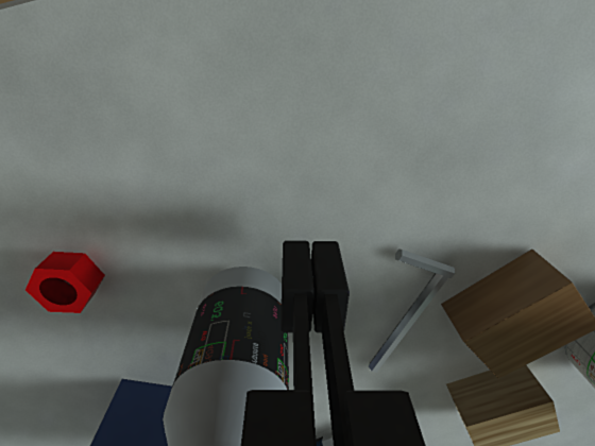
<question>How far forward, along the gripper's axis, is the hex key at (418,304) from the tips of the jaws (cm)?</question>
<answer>2.0</answer>
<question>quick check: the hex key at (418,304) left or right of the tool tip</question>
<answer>right</answer>
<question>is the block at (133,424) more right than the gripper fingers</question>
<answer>No</answer>
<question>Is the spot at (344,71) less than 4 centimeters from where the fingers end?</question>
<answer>No</answer>
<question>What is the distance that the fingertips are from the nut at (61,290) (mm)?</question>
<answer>125</answer>
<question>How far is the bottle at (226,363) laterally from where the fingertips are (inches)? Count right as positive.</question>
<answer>-1.2</answer>
